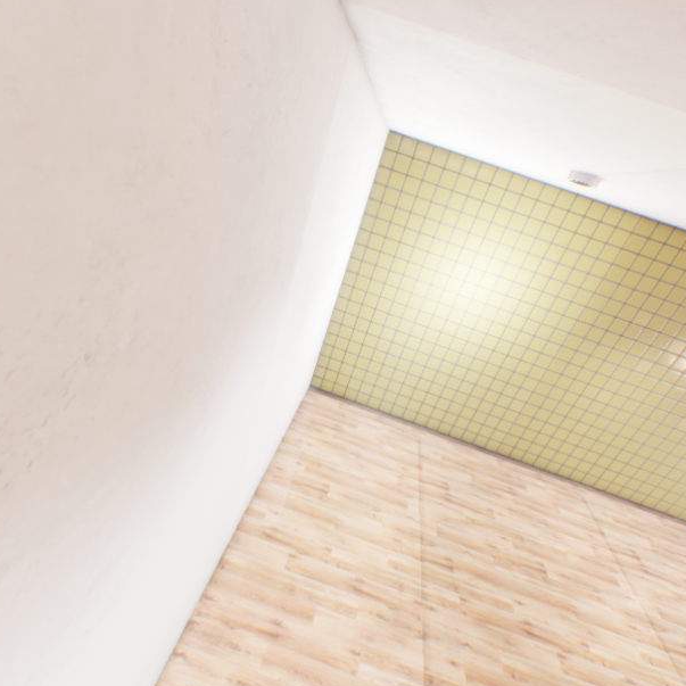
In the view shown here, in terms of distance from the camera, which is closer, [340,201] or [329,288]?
[340,201]

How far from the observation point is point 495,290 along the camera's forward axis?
18.5 ft

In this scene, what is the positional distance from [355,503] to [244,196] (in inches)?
173

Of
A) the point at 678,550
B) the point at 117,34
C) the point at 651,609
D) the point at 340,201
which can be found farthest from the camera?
the point at 678,550

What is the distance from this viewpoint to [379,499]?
196 inches

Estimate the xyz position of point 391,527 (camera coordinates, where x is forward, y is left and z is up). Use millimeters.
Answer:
(4651, -625, -2326)

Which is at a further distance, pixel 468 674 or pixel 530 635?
pixel 530 635

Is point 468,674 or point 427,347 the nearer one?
point 468,674

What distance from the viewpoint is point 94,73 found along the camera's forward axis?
605 mm

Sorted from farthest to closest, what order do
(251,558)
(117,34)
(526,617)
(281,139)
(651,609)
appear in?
1. (651,609)
2. (526,617)
3. (251,558)
4. (281,139)
5. (117,34)

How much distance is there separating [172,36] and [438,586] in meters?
4.99

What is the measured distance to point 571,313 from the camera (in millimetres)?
5564

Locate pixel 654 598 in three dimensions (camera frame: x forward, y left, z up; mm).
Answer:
(4868, -4173, -3415)

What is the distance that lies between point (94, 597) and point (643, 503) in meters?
8.58

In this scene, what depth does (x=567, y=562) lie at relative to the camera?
4.98m

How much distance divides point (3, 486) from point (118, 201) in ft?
2.01

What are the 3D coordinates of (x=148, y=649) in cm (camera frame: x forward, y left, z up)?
(225, 117, -183)

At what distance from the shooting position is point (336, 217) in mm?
3337

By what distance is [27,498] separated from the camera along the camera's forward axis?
814 millimetres

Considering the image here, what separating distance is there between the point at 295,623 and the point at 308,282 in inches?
123

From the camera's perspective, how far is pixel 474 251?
17.9 ft

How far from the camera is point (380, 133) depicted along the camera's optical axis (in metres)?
4.27

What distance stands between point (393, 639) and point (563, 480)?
4711 mm
